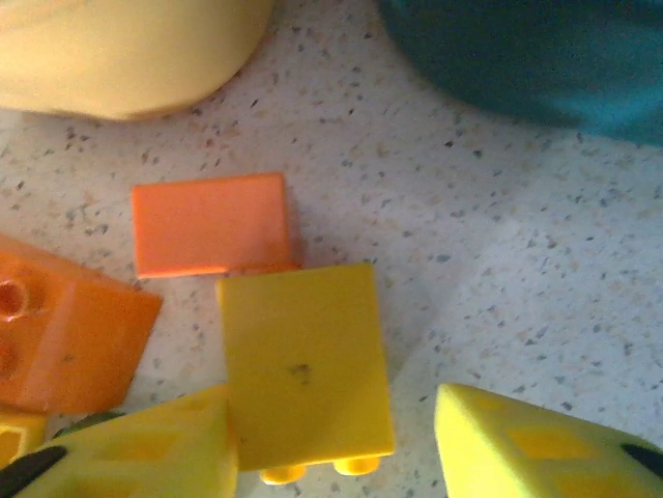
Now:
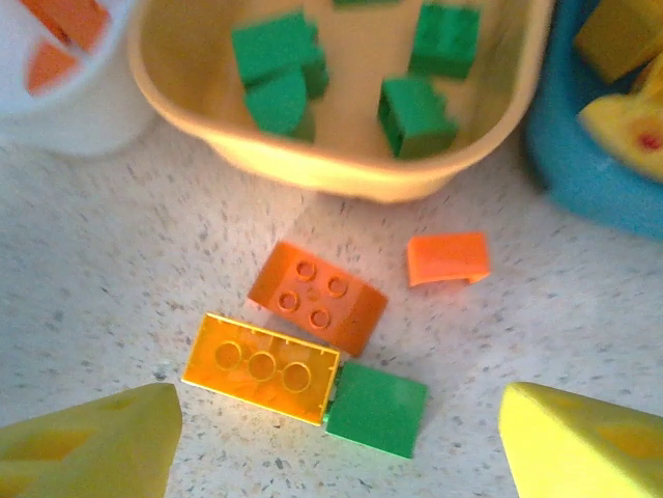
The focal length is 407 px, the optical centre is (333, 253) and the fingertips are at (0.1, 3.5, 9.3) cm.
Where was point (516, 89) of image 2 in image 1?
out of view
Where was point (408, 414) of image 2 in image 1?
out of view
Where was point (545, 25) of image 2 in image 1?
out of view
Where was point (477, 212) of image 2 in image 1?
[308, 121]
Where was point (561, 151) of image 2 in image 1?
out of view
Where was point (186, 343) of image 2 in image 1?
out of view
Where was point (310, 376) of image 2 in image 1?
out of view
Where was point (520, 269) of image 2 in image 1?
[388, 217]
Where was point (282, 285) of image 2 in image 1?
out of view
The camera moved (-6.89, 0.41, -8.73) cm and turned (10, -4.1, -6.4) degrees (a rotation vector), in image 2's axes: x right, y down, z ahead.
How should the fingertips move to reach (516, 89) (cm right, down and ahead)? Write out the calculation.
Same point in image 1: out of view, so can't triangulate
Estimated depth ≈ 14.9 cm
Right of the camera = (x - centre x) * depth / focal length = (516 - 333) * 14.9 / 407 = 6.7 cm
Down from the camera = (y - centre y) * depth / focal length = (89 - 253) * 14.9 / 407 = -6.0 cm
Offset = (right, down, depth) - fingertips = (6.7, -6.0, 14.9) - (0.1, 3.5, 9.3) = (6.6, -9.5, 5.6) cm
If I closed now, would that point be between the fingertips? no
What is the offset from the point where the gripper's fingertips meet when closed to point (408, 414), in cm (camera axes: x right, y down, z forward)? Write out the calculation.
Same point in image 1: out of view, so can't triangulate
Estimated depth ≈ 17.3 cm
Right of the camera = (x - centre x) * depth / focal length = (408 - 333) * 17.3 / 407 = 3.2 cm
Down from the camera = (y - centre y) * depth / focal length = (414 - 253) * 17.3 / 407 = 6.8 cm
Offset = (right, down, depth) - fingertips = (3.2, 6.8, 17.3) - (0.1, 3.5, 9.3) = (3.1, 3.3, 8.0) cm
If I closed now, would that point be between the fingertips? no
